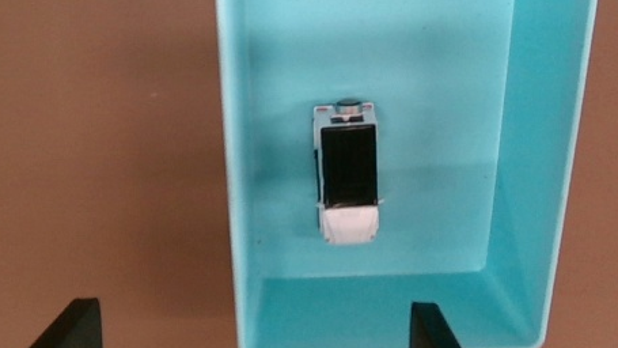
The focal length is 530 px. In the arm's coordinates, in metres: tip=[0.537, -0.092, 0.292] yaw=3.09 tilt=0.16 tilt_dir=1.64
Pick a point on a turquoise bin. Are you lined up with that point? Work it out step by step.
Turquoise bin: at (457, 26)
Spot straight below the gripper: (271, 101)
Offset right in the image ~ 0.153 m
Offset up in the image ~ 0.061 m
Image right, in the arm's axes = (cos(yaw), sin(yaw)) = (cos(3.09), sin(3.09)) = (-0.999, 0.052)
Image up, in the arm's axes = (-sin(yaw), cos(yaw)) = (-0.052, -0.999)
Move = offset right * image right + offset up * image up = 0.153 * (-0.999, 0.052) + 0.061 * (-0.052, -0.999) = (-0.156, -0.053) m
Target = tip + move = (0.537, -0.092) + (-0.156, -0.053) = (0.381, -0.145) m
Distance to move = sqrt((-0.156)**2 + (-0.053)**2) = 0.165 m
Lined up (within 0.02 m)? 0.165 >= 0.02, so no
